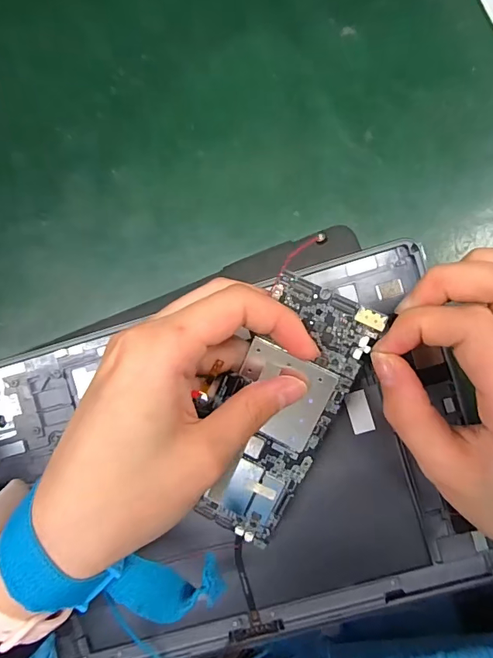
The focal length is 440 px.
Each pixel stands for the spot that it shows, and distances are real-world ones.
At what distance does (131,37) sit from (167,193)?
0.095m

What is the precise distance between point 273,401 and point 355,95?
0.183 metres

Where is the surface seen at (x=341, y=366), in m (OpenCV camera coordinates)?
(0.038, 0.015, 0.176)

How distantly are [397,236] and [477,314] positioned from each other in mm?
107

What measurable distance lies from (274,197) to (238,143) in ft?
0.128

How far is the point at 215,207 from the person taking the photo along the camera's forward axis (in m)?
0.251

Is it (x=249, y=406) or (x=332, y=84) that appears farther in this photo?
(x=332, y=84)

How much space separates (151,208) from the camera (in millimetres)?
254

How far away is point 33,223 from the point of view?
262mm

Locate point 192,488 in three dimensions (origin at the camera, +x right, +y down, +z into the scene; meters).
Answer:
(-0.018, 0.053, 0.146)

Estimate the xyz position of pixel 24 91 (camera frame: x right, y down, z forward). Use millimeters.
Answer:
(-134, -143, 263)

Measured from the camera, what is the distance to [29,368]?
224 millimetres

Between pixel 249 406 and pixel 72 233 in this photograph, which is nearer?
pixel 249 406

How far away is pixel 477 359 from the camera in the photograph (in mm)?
147

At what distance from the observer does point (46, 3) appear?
0.261 metres

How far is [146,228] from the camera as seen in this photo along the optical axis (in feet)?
0.833

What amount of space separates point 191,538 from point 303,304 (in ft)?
0.455

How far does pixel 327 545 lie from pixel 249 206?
19.3 centimetres

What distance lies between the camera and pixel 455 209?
0.239 meters

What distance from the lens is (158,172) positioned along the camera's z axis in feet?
0.834
